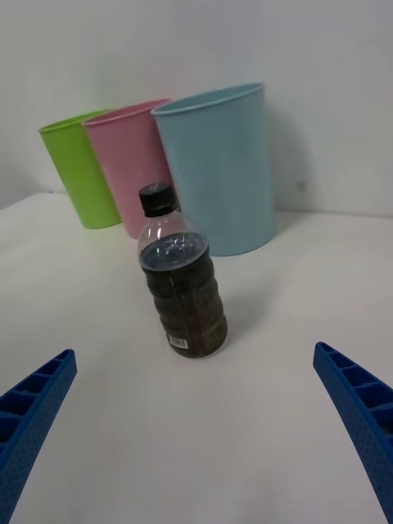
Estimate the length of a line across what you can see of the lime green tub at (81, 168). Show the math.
Real span ≈ 26.5 cm
Edges: (73, 117), (93, 229)
Apparent span = √((93 - 73)² + (229 - 117)²) = 114 px
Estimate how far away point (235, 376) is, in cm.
32.0
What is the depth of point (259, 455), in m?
0.253
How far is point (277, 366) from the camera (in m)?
0.320
